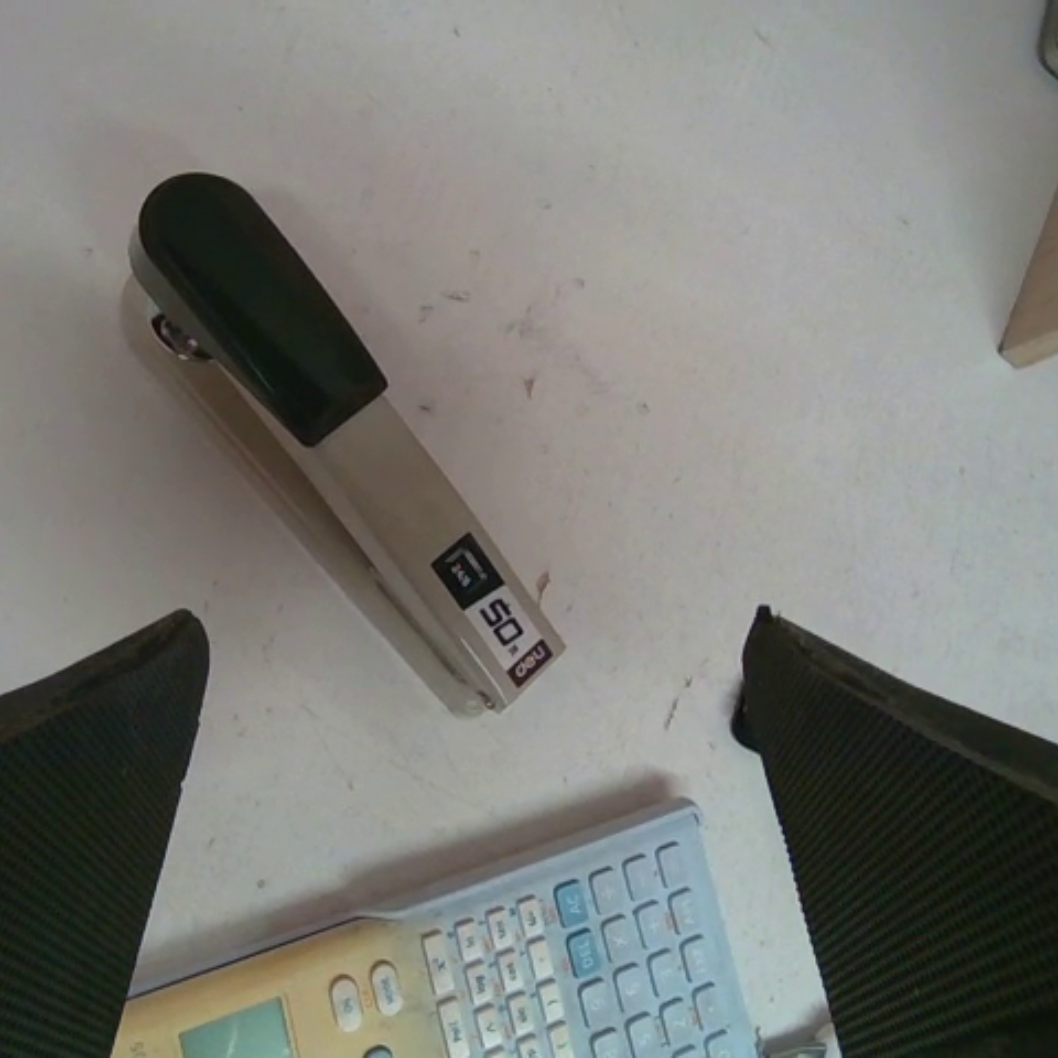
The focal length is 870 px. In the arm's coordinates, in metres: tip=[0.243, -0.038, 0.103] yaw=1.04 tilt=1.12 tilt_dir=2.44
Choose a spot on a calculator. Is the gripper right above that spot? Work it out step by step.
Calculator: at (578, 948)
Spot straight below the gripper: (359, 665)
Error right in the image ≈ 0.056 m
Error up in the image ≈ -0.074 m
Image right, in the arm's axes = (cos(yaw), sin(yaw)) = (cos(1.04), sin(1.04)) = (0.506, 0.862)
Image up, in the arm's axes = (-sin(yaw), cos(yaw)) = (-0.862, 0.506)
Move = error right × image right + error up × image up = 0.056 × (0.506, 0.862) + (-0.074) × (-0.862, 0.506) = (0.092, 0.011) m
New position = tip + move = (0.243, -0.038) + (0.092, 0.011) = (0.335, -0.027) m
Length of the move = √(0.092² + 0.011²) = 0.093 m
Lined up (within 0.02 m)? 0.093 ≥ 0.02, so no
